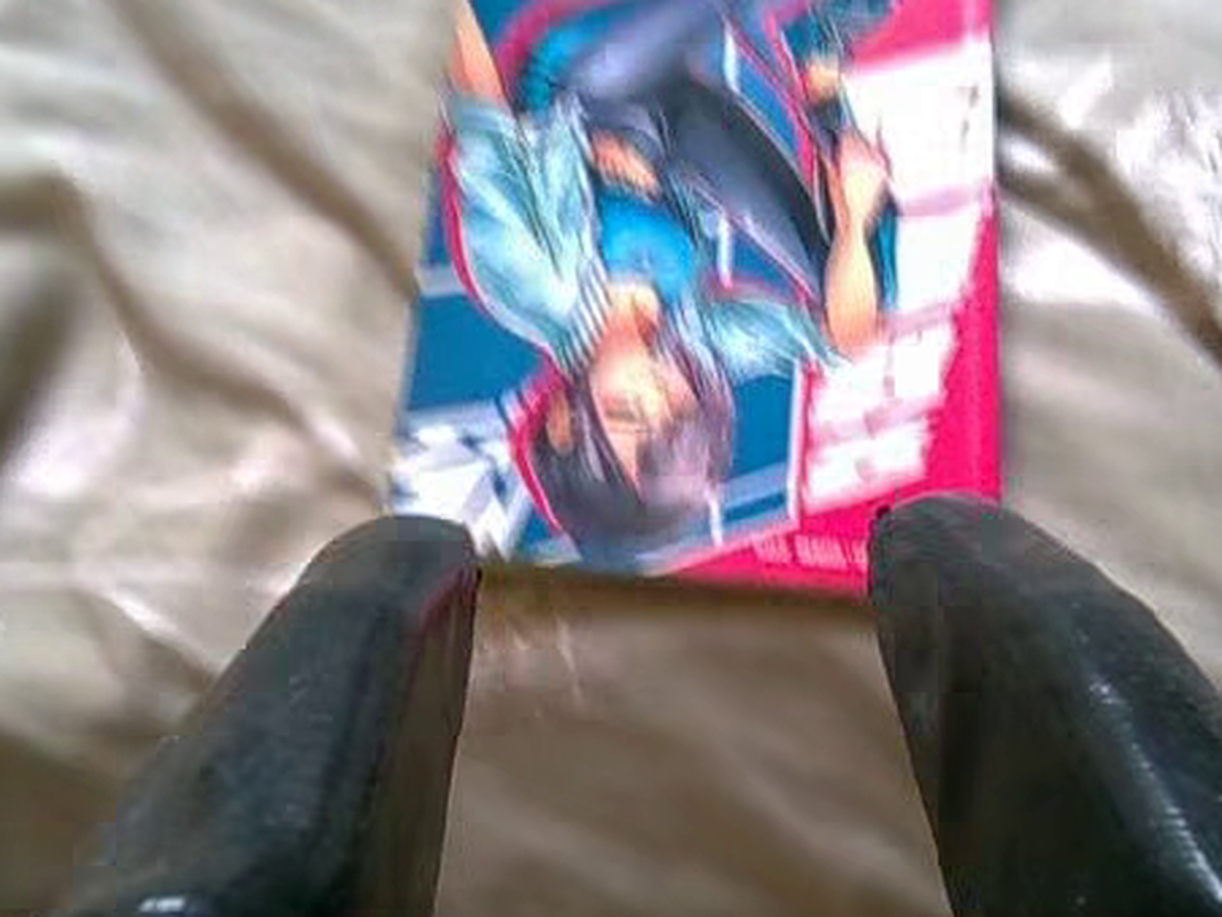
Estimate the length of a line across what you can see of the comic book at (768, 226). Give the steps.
True size: about 14.0 cm
Edges: (434, 196), (992, 247)
Size in the image = sqrt((992 - 434)^2 + (247 - 196)^2) = 560 px
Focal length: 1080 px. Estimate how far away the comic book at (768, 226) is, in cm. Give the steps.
Distance from the camera = focal length * true size / size in the image = 1080 * 14.0 / 560 = 27.0 cm
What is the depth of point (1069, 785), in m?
0.062
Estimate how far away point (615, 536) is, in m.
0.253
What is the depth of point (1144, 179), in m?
0.269
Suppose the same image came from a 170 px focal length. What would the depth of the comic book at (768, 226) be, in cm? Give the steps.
Distance from the camera = focal length * true size / size in the image = 170 * 14.0 / 560 = 4.2 cm
